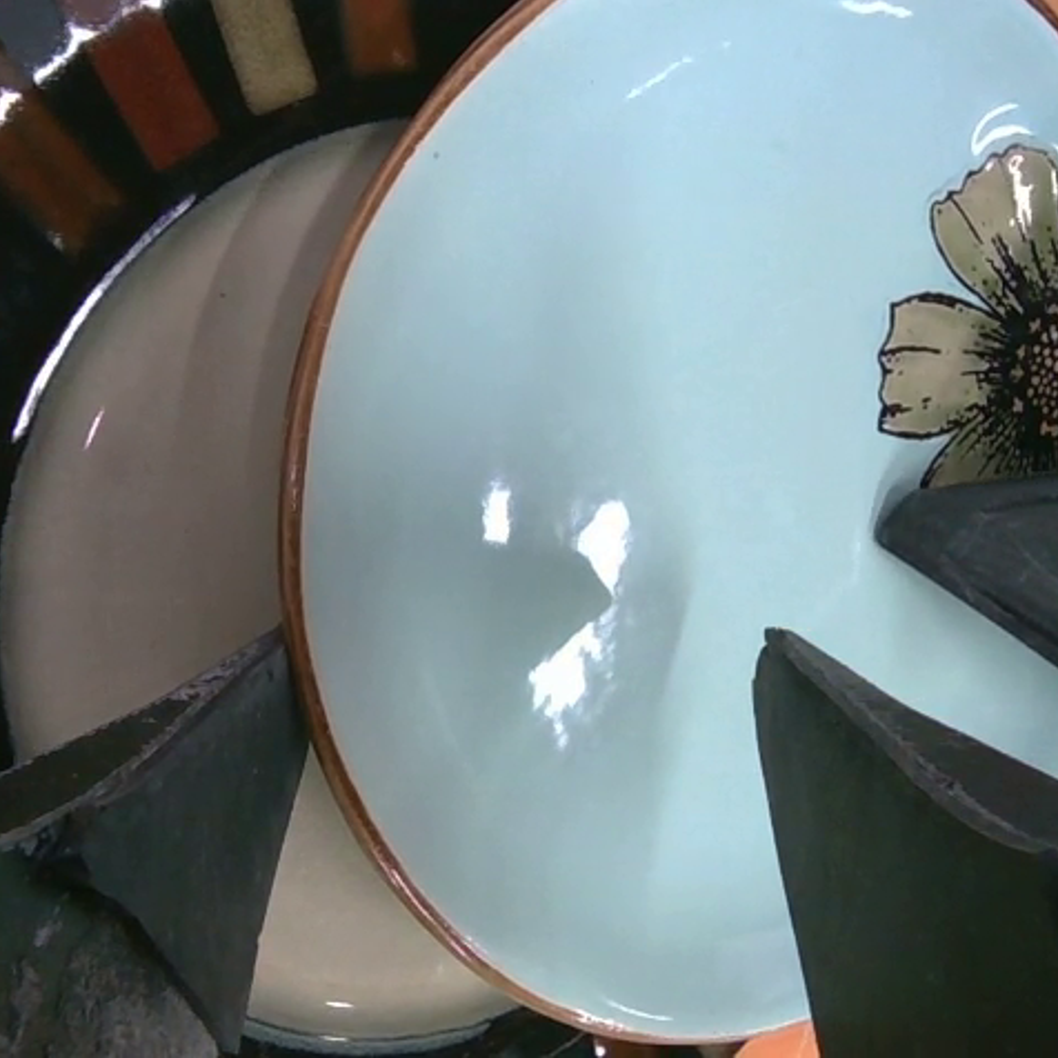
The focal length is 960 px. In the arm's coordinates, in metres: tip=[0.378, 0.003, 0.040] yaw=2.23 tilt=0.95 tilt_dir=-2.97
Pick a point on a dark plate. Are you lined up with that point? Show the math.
Dark plate: at (54, 112)
Spot straight below the gripper: (517, 641)
Offset right in the image ≈ -0.065 m
Offset up in the image ≈ 0.070 m
Image right, in the arm's axes = (cos(yaw), sin(yaw)) = (cos(2.23), sin(2.23)) = (-0.612, 0.790)
Image up, in the arm's axes = (-sin(yaw), cos(yaw)) = (-0.790, -0.612)
Move = offset right × image right + offset up × image up = -0.065 × (-0.612, 0.790) + 0.070 × (-0.790, -0.612) = (-0.016, -0.094) m
Goal = tip + move = (0.378, 0.003) + (-0.016, -0.094) = (0.362, -0.091) m
Distance to move = √((-0.016)² + (-0.094)²) = 0.095 m
Lined up (within 0.02 m)? 0.095 ≥ 0.02, so no
